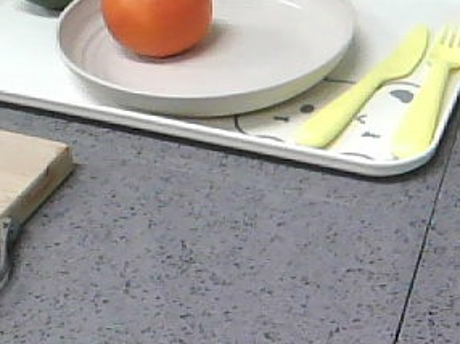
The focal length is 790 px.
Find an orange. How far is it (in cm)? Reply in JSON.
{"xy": [158, 8], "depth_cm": 50.4}
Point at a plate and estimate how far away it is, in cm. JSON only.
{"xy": [280, 32], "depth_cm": 57.1}
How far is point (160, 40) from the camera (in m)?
0.516
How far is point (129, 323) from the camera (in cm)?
36.9
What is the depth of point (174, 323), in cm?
36.8
